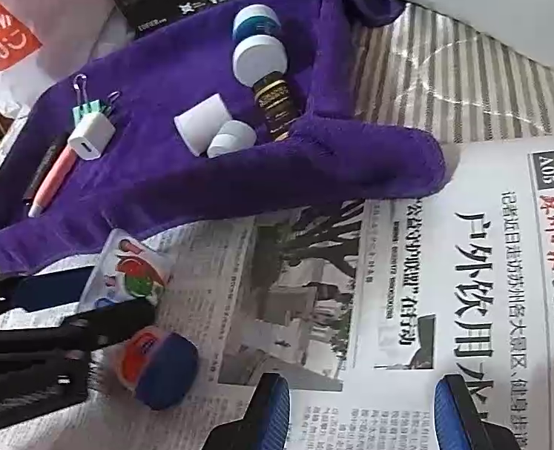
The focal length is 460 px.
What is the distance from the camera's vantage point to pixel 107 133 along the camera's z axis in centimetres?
36.1

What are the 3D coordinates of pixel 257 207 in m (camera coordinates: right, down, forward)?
(-0.010, -0.009, 0.242)

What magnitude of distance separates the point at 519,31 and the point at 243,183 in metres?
0.182

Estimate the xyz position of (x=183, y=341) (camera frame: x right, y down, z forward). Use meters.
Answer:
(-0.044, 0.052, 0.203)

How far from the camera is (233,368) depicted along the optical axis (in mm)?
199

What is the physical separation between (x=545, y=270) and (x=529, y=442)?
0.069m

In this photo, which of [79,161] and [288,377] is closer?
[288,377]

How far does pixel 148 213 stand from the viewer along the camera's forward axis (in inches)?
10.16

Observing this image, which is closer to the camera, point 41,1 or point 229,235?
point 229,235

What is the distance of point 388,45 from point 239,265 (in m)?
0.187

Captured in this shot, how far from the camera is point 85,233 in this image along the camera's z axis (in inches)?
10.94

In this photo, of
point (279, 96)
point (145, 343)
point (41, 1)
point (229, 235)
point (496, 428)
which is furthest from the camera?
point (41, 1)

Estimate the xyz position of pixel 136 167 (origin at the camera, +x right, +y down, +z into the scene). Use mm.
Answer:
(-103, -42, 321)

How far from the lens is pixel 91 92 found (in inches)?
16.95

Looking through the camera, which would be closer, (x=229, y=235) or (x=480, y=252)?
(x=480, y=252)

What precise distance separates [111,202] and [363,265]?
15.0cm

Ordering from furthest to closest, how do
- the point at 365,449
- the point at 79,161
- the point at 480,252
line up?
the point at 79,161, the point at 480,252, the point at 365,449

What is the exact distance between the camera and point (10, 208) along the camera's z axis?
0.375 metres

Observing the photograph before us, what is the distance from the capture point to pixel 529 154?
0.184 metres

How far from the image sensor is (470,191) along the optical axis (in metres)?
0.193

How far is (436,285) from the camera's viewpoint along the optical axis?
0.178 m

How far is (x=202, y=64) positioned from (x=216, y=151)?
0.511 feet

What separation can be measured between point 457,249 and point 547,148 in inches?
2.61
